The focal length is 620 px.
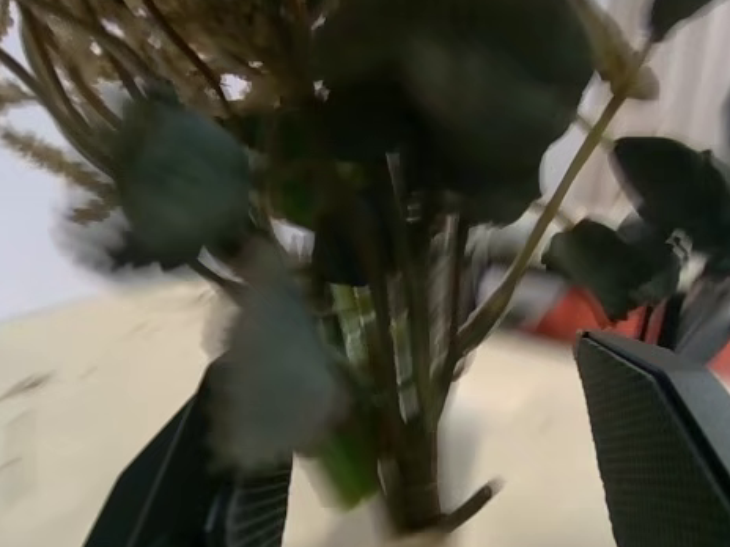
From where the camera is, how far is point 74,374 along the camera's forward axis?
0.49 meters

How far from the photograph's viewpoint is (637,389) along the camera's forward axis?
76mm

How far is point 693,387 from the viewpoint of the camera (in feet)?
0.23

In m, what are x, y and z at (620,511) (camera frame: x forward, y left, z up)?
(0.081, -0.035, -0.033)

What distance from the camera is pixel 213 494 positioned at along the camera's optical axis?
0.213 ft

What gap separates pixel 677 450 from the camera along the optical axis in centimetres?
6.5

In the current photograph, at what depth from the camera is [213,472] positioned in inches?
2.67

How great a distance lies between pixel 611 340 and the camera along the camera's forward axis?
0.306 feet

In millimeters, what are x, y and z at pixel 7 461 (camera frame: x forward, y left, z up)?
(367, 210, -111)

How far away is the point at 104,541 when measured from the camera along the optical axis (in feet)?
0.20

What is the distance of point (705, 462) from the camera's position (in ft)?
0.20

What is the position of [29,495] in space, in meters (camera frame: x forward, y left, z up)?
(0.335, 0.181, -0.121)
